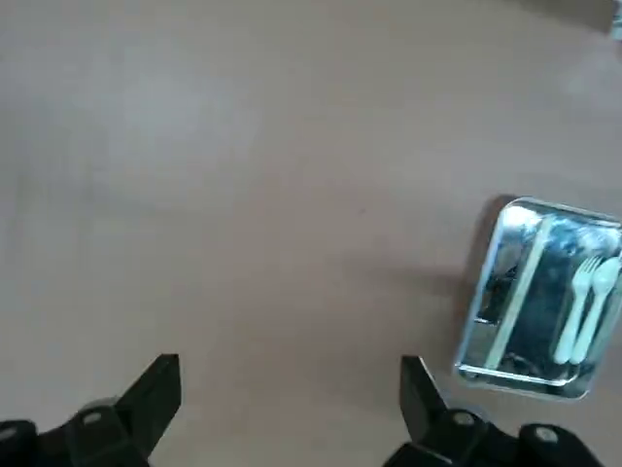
**What distance separates the spot at (115, 416) from the camera in millimetres? No need to be exact.**
97

**What distance separates the spot at (244, 237) from the camera in millimetres? No need to be exact.**
495

**What distance separates the spot at (184, 322) from the camera in millimetres? No need to be exact.**
515

**What distance separates the spot at (94, 73) from the camera in millimetres? No need to be exact.**
452

**What distance separates the spot at (119, 72) from the camera in millimetres? No need to be exact.**
453

**What distance separates the spot at (169, 441) from the camera in millimetres? No need to be exact.**
547

**What's the depth of the spot at (556, 287) in this frame in millimetres? No need to be exact.**
518

